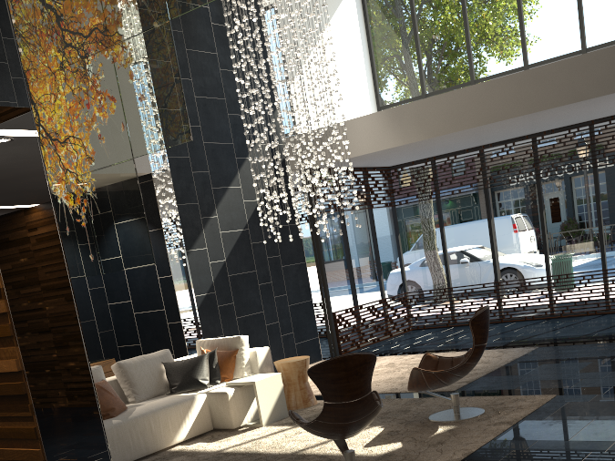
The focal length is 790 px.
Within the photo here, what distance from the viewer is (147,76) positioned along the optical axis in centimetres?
432

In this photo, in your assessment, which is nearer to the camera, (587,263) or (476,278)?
(587,263)

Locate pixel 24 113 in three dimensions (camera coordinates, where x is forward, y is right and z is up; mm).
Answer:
(3387, -1129, 446)

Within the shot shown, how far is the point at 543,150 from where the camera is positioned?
1211cm

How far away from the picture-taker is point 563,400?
6.59 metres

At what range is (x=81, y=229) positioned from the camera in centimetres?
477

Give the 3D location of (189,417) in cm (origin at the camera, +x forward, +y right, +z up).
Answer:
(743, -115, -178)

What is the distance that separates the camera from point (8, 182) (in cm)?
327

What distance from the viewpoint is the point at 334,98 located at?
12929mm

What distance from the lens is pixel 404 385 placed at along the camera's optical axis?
27.8 ft

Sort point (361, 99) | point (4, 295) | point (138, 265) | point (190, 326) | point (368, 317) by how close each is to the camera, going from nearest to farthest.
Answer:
point (4, 295)
point (138, 265)
point (190, 326)
point (368, 317)
point (361, 99)

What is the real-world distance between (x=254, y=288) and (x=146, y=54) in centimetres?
667

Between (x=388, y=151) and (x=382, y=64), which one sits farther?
(x=382, y=64)

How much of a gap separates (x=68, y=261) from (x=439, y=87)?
9.34 meters

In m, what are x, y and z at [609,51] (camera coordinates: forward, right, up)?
(9.31, 3.39, 1.96)

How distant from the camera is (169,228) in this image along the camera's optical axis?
9768 mm

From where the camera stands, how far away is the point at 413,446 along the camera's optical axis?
5.84 m

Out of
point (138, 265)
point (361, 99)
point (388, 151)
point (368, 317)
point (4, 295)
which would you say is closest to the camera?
point (4, 295)

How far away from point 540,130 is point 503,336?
10.2 ft

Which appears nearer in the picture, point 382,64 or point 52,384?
point 52,384

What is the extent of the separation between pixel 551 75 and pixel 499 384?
3952mm

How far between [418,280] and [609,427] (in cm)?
815

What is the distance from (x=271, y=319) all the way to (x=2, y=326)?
785 cm
